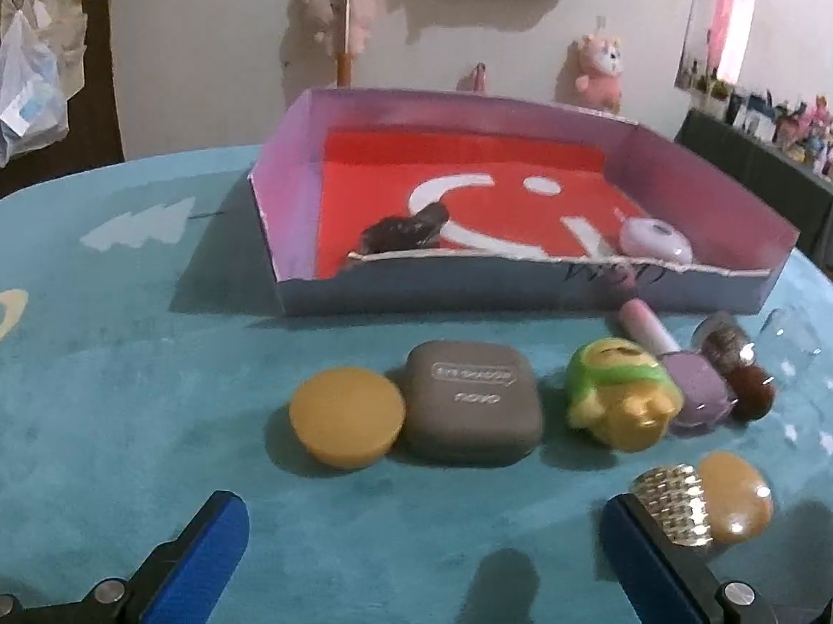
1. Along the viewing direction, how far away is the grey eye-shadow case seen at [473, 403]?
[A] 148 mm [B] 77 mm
[A]
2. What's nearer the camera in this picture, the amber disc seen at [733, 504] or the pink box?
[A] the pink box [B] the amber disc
[B]
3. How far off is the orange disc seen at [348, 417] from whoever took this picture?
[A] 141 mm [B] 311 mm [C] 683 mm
[A]
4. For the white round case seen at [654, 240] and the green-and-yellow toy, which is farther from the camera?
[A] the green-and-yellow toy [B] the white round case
[B]
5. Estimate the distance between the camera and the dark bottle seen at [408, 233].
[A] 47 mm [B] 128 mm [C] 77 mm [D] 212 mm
[D]
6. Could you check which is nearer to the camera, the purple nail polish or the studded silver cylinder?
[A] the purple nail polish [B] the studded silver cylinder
[B]
